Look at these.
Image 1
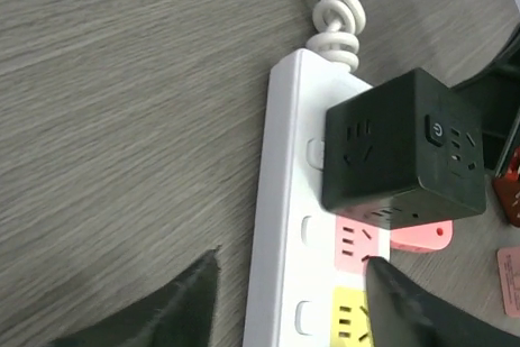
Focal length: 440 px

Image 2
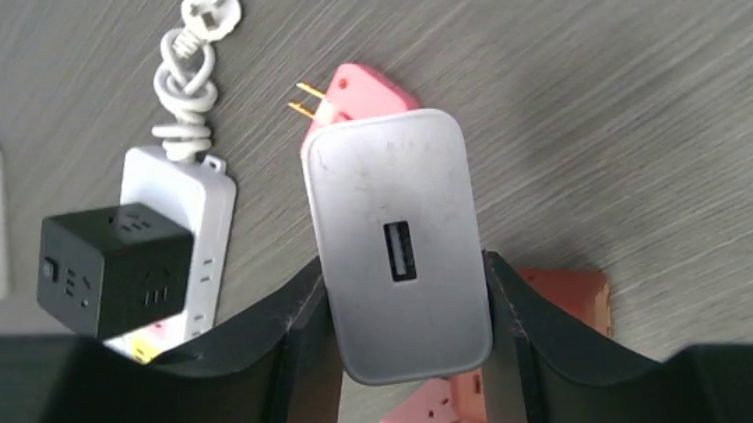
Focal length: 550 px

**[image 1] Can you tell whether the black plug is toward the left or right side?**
right

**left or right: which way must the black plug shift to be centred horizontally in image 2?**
right

